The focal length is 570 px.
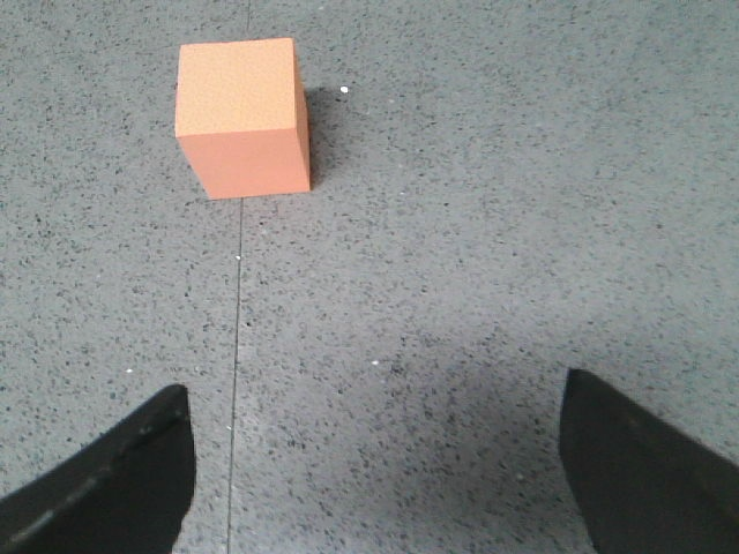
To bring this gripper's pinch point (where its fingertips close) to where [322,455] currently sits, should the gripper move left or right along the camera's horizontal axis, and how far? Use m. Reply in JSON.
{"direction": "left", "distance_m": 0.024}

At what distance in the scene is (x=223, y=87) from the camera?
0.295 metres

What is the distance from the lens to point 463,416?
11.15 inches

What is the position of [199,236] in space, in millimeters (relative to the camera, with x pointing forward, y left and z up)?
(328, 96, 16)

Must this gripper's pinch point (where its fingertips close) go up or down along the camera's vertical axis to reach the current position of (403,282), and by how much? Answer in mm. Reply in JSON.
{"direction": "up", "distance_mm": 22}

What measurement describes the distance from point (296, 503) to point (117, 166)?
0.223m

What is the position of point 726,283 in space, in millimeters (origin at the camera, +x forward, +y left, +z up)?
(306, -192, -11)

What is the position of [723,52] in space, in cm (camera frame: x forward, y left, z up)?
(36.7, -22.9, 13.5)

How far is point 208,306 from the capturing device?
12.22 inches

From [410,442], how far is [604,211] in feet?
0.556

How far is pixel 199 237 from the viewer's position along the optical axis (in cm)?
32.8

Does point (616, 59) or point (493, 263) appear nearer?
point (493, 263)

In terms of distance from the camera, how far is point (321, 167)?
1.127 ft

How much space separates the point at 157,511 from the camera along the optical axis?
0.315 feet

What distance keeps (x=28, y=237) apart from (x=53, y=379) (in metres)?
0.088

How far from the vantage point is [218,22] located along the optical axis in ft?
1.290

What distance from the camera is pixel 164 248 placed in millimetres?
325

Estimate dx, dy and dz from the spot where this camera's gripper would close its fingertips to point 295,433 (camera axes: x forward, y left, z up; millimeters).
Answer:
(166, 38, -52)

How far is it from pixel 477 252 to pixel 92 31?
0.989 ft

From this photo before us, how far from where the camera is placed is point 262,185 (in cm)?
32.7

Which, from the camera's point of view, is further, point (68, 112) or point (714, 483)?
point (68, 112)

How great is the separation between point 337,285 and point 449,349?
69 mm

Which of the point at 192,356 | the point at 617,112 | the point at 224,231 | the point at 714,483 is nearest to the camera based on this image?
the point at 714,483

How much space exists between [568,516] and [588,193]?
174mm

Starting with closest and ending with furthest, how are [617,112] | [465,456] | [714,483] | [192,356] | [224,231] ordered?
[714,483], [465,456], [192,356], [224,231], [617,112]

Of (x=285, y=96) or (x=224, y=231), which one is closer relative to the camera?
(x=285, y=96)

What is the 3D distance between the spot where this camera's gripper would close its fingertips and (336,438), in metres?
0.174
